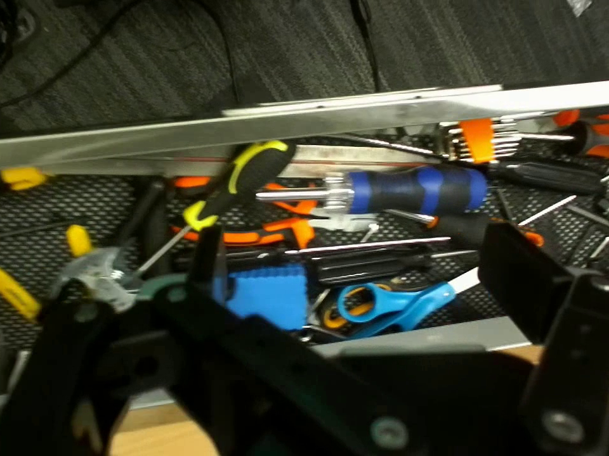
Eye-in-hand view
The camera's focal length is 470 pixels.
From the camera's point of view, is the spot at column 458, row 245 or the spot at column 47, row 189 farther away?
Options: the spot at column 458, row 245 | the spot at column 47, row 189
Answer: the spot at column 458, row 245
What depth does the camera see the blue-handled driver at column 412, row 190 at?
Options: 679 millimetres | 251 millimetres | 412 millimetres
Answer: 412 millimetres
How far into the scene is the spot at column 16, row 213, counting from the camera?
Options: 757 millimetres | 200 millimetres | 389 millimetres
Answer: 389 millimetres
